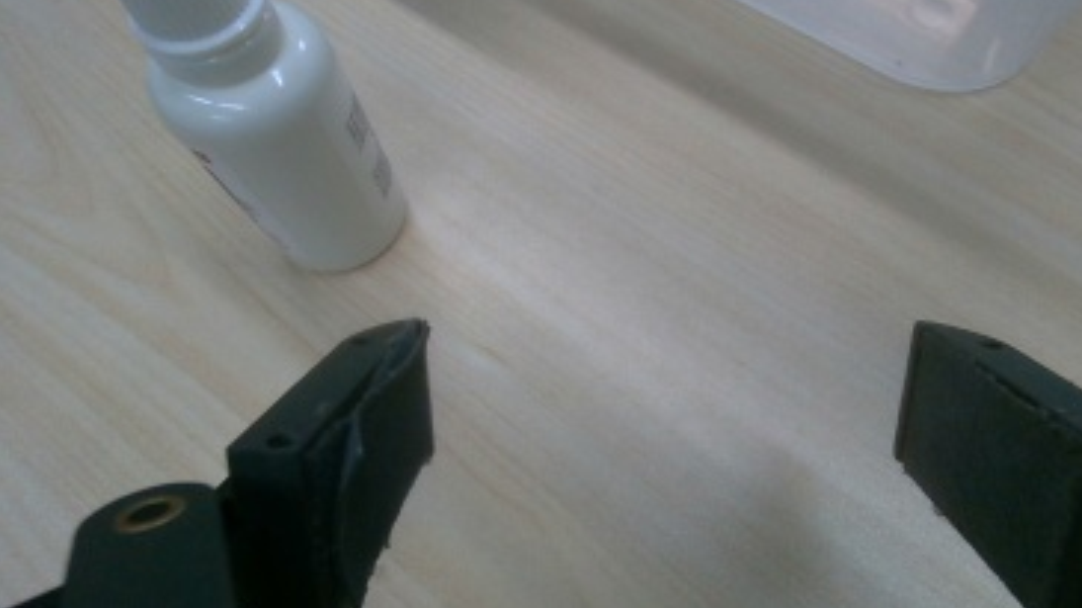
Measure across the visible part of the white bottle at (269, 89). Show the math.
Actual span: about 2.8 cm
Edge pixels: (178, 135), (335, 56)
Span in pixels = sqrt((335 - 178)^2 + (135 - 56)^2) = 176 px
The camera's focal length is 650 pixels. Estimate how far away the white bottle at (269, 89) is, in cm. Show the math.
Depth = focal length * actual span / span in pixels = 650 * 2.8 / 176 = 10.3 cm
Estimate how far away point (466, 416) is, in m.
0.135
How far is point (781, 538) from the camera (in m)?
0.125
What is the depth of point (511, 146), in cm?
16.1
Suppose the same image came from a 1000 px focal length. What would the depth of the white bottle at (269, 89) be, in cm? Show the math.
Depth = focal length * actual span / span in pixels = 1000 * 2.8 / 176 = 15.9 cm
